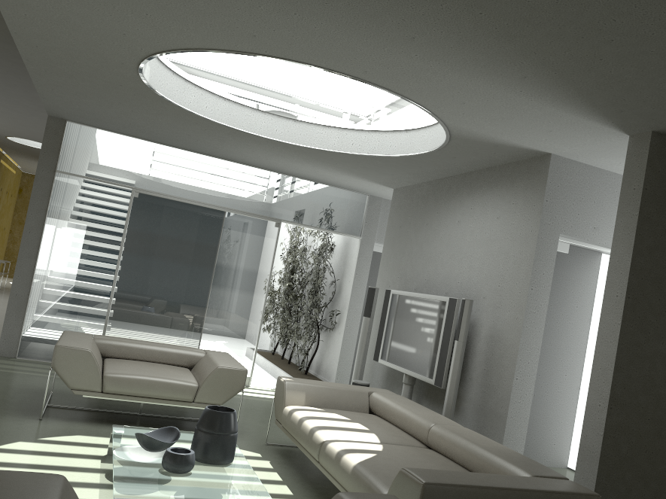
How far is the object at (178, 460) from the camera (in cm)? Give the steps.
Edges: (161, 460), (195, 460)
Real size ≈ 18.5 cm
Size in pixels = 195 - 161 = 34 px
Focal length ≈ 670 px
Distance = focal length × real size / size in pixels = 670 × 18.5 / 34 = 364.6 cm
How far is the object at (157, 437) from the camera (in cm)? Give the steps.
Edges: (138, 443), (180, 433)
Real size ≈ 25.6 cm
Size in pixels = √((180 - 138)² + (443 - 433)²) = 43 px
Distance = focal length × real size / size in pixels = 670 × 25.6 / 43 = 398.9 cm
